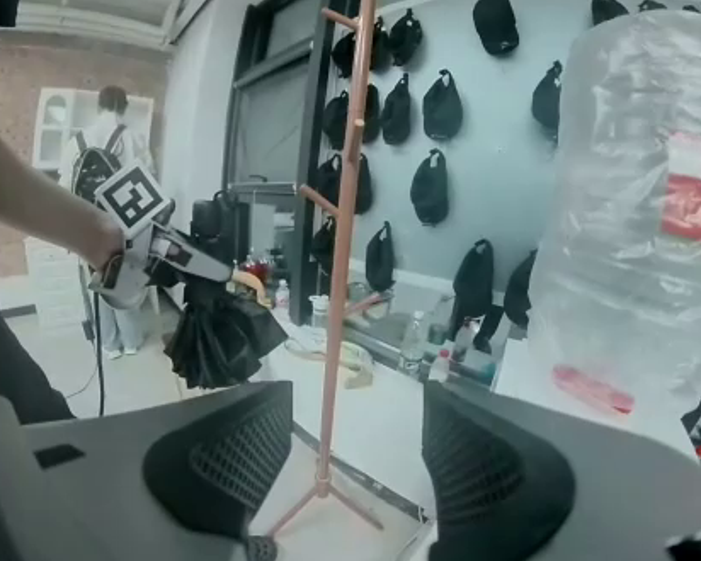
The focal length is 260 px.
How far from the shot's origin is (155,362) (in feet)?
4.72

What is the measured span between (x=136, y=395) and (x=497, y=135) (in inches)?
83.10

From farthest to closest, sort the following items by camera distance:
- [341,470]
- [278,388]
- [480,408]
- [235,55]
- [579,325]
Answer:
1. [235,55]
2. [341,470]
3. [579,325]
4. [278,388]
5. [480,408]

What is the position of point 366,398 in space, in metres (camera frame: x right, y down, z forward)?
(0.060, 0.456, 0.953)

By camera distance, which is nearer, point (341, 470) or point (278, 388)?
point (278, 388)

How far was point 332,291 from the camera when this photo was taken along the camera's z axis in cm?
53.7

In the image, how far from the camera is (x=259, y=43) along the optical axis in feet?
4.77

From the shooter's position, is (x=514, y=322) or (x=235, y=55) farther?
(x=235, y=55)

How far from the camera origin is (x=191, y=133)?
143.6 cm

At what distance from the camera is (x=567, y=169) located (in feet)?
0.80

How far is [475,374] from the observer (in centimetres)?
104.9

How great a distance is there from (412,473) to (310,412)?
0.48 metres

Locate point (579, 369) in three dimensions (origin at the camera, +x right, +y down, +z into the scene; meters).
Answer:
(0.259, 0.108, 0.229)

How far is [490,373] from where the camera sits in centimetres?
102.7

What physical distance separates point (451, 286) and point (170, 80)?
2.97 meters

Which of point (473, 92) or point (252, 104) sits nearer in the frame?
point (473, 92)

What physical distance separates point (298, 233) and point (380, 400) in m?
0.84

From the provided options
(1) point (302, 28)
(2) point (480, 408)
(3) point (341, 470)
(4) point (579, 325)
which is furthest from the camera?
(1) point (302, 28)

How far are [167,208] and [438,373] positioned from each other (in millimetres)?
897

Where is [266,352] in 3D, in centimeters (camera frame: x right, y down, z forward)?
(-12.2, 10.6, 36.3)

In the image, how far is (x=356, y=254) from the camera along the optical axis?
1192 millimetres

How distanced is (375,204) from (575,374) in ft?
3.18

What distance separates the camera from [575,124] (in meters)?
0.22
